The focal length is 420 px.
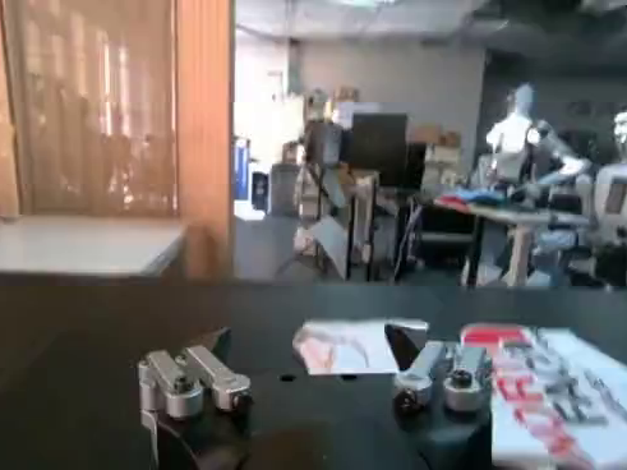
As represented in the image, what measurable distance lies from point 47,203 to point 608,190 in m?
2.347

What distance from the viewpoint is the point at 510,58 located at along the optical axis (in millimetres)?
6812

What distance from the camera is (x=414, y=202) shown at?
8.083 feet

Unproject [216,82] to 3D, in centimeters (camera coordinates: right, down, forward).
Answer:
(-25.1, -39.4, 107.2)

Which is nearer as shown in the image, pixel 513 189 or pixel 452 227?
pixel 513 189

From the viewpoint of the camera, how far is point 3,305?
0.536m

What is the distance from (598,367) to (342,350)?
0.899 ft

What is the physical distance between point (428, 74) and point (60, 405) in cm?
758.1

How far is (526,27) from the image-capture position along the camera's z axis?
262.69 inches

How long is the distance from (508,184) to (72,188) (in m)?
2.814

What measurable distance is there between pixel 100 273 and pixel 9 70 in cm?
99.1

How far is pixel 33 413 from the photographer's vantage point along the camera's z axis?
1.093 feet

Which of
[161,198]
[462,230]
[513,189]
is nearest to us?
[161,198]

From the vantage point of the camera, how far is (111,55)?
4.166 ft

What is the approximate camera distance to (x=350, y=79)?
7059mm

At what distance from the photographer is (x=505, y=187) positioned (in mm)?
3132

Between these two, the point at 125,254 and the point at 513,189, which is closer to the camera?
the point at 125,254

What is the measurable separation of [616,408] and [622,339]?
0.737 ft

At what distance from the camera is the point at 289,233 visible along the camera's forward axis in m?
5.329

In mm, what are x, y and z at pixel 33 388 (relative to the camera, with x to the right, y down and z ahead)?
(-253, 139, 364)

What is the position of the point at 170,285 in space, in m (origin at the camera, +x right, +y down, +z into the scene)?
(-0.230, 0.081, 0.662)

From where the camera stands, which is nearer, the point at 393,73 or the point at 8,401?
the point at 8,401

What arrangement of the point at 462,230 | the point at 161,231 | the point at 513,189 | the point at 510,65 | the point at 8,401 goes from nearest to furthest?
the point at 8,401, the point at 161,231, the point at 513,189, the point at 462,230, the point at 510,65
